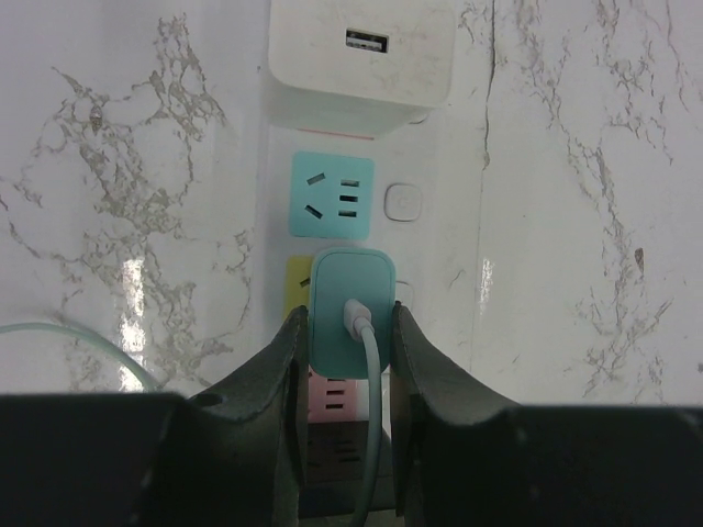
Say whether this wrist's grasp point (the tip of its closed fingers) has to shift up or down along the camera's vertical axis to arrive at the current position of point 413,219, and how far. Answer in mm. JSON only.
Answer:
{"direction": "up", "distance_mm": 42}

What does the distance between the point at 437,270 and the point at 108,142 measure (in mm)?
163

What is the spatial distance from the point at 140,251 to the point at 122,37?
0.09 m

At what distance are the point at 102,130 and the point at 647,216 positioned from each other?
296 millimetres

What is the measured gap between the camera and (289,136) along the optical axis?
19.9 cm

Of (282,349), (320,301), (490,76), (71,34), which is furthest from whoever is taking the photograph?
(490,76)

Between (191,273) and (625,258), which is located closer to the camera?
(191,273)

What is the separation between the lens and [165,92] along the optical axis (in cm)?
18.4

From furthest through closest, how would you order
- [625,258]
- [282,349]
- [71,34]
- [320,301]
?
1. [625,258]
2. [71,34]
3. [320,301]
4. [282,349]

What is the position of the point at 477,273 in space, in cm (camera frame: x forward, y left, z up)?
(23.3, -6.4, -0.5)

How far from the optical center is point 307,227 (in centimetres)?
20.2

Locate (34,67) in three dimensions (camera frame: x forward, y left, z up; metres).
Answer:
(0.170, 0.129, 0.079)

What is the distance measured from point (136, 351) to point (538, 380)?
0.21 metres

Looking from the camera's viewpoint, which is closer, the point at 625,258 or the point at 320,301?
the point at 320,301

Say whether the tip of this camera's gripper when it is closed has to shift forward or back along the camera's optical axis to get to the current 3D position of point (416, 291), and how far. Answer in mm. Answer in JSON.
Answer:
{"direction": "forward", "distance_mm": 75}

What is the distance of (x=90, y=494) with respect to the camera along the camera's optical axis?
3.1 centimetres

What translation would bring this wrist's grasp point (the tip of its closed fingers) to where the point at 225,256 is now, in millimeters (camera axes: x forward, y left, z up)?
(48, 59, 22)

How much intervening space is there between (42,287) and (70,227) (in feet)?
0.09

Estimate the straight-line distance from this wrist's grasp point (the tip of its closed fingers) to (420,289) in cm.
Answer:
8.3

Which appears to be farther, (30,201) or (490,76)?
(490,76)

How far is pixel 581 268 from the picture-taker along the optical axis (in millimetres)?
251

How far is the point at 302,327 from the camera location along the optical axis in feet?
0.41

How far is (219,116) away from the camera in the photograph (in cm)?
19.0

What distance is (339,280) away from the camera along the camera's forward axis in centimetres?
13.8

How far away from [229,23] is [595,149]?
0.20 meters

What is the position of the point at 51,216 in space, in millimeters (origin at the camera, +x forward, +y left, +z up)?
(177, 127, 20)

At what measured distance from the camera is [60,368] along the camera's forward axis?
184 mm
